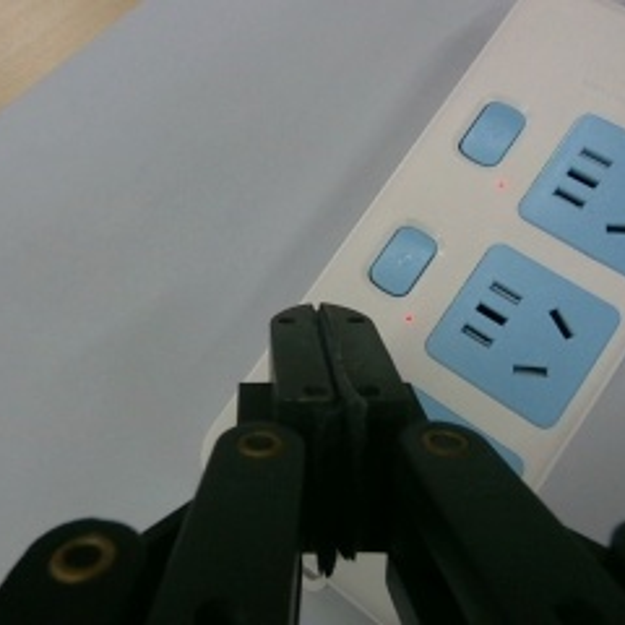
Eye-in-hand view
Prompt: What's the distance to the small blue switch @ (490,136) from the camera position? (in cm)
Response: 14.8 centimetres

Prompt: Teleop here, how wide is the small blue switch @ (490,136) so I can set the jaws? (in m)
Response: 0.012 metres

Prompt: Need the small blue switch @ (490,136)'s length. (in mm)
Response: 19 millimetres

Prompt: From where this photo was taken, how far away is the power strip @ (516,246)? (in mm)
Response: 140 millimetres

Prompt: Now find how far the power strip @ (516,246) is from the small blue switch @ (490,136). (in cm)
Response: 3.1 centimetres

